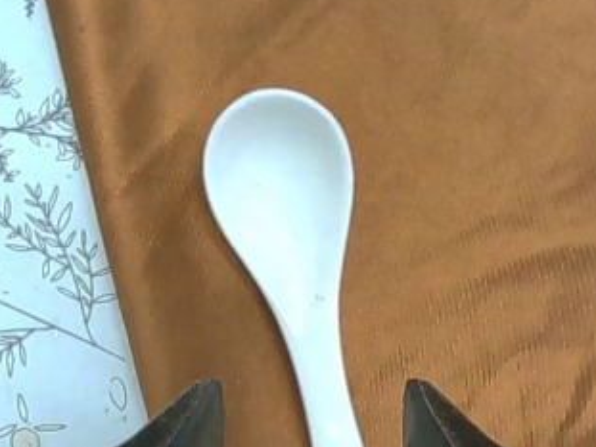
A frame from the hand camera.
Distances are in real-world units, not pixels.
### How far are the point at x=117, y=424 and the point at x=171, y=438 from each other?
Estimated: 5.6 in.

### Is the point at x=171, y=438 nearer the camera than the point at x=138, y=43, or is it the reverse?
The point at x=171, y=438 is closer to the camera.

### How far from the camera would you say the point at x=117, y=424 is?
Estimated at 9.4 in.

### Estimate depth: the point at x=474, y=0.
It's about 9.5 in away.

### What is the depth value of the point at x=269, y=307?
I'd say 9.4 in.

